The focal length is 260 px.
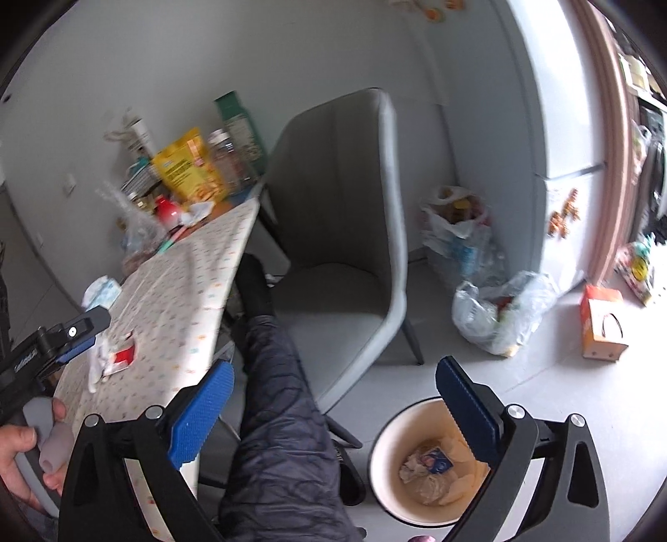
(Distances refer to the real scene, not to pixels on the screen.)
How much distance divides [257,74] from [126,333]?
0.94 metres

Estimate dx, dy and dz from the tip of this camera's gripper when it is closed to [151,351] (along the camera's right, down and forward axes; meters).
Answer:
(-0.235, 0.048, 0.133)

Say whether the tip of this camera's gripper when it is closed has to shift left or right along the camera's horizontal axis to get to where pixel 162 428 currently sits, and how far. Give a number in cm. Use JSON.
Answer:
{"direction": "left", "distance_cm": 5.6}

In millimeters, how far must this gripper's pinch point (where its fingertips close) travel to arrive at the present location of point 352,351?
409

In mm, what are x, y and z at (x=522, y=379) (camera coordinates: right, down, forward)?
(654, 324, 666)

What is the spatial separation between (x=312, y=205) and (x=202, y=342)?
55.2cm

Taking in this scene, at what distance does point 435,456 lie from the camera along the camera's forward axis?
468 millimetres

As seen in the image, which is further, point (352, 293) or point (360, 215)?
point (352, 293)

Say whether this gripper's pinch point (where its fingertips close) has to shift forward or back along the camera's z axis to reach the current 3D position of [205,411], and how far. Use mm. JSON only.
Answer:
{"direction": "back", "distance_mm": 51}

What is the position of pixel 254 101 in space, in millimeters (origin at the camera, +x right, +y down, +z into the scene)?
(-300, -701, 755)

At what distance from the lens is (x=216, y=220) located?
22.00 inches

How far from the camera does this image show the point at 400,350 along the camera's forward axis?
3.167ft

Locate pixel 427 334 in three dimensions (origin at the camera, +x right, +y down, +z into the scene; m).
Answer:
(0.376, 0.194, 0.966)

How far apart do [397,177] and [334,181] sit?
25.1cm

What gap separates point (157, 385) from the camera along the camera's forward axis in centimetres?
21.0

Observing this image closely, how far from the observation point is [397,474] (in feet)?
1.50

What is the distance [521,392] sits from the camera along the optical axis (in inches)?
25.02

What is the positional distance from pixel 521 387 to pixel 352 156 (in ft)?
2.90

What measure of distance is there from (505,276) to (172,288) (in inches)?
41.32

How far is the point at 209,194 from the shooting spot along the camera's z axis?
0.77m

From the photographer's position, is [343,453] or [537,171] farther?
[343,453]

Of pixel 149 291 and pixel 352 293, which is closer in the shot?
pixel 149 291

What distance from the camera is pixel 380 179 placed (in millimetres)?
413

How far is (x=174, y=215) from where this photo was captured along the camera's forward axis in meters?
0.73

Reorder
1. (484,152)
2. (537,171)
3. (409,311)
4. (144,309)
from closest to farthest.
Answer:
(144,309) < (537,171) < (484,152) < (409,311)

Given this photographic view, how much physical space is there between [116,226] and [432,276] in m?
1.67

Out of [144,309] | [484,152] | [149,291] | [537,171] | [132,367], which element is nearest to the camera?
[132,367]
